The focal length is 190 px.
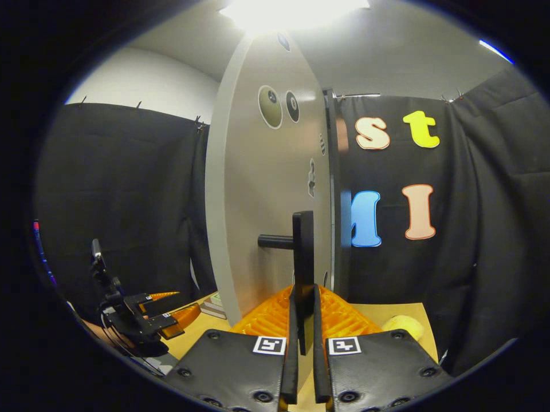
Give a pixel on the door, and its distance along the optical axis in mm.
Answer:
(264,189), 136 mm

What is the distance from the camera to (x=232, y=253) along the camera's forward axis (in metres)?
0.100

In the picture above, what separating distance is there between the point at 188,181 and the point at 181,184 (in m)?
0.058

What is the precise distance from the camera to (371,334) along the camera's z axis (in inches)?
2.19

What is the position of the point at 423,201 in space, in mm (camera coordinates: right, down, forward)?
(661, -42, 663)

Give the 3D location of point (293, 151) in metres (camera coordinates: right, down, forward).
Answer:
(0.017, -0.064, 0.187)

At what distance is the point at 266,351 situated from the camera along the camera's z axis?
5.3cm

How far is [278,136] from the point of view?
0.157 metres

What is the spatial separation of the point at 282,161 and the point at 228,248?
102 millimetres

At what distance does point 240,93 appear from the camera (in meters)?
0.105

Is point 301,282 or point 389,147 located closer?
point 301,282

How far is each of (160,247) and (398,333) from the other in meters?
1.342

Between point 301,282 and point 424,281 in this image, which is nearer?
point 301,282

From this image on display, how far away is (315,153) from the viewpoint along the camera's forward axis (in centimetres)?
27.3

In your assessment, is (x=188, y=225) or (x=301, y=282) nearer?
(x=301, y=282)

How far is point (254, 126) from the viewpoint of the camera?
123mm

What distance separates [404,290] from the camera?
0.675 m

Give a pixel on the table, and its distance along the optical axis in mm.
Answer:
[389, 311], 595 mm

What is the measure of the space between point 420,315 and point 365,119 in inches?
43.51
